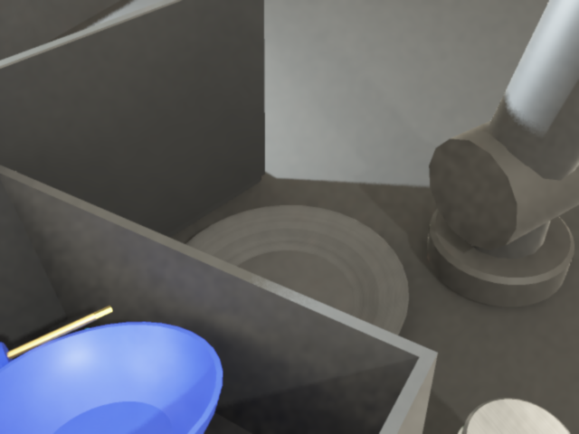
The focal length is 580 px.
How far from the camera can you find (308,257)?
535mm

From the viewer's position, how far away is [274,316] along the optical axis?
29.8 centimetres

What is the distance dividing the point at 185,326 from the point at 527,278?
27.3 cm

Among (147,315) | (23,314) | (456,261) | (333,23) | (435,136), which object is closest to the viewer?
(147,315)

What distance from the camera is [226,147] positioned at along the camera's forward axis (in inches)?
21.89

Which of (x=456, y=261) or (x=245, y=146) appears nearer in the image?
(x=456, y=261)

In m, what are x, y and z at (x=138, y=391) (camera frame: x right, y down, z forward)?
(-0.084, 0.098, 0.325)

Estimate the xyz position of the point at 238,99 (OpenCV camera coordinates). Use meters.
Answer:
(-0.047, -0.107, 0.531)

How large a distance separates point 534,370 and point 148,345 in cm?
28.8

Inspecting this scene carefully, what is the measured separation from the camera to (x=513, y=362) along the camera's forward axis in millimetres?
445

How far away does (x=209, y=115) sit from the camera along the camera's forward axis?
1.688ft

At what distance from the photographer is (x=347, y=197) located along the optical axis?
602mm

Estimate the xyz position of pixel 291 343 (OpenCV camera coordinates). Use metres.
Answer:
(0.001, 0.066, 0.305)

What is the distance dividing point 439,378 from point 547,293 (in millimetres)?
123

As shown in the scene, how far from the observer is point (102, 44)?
401 mm

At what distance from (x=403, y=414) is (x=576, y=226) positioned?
0.40m

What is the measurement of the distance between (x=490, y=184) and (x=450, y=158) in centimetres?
4.2

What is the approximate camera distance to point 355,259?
1.710 ft

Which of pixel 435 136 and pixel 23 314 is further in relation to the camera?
pixel 435 136

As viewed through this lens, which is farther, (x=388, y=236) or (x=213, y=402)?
(x=388, y=236)

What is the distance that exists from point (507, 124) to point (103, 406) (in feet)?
1.04

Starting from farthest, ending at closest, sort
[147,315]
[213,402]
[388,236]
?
[388,236] → [147,315] → [213,402]

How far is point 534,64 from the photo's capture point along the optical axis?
0.37 meters
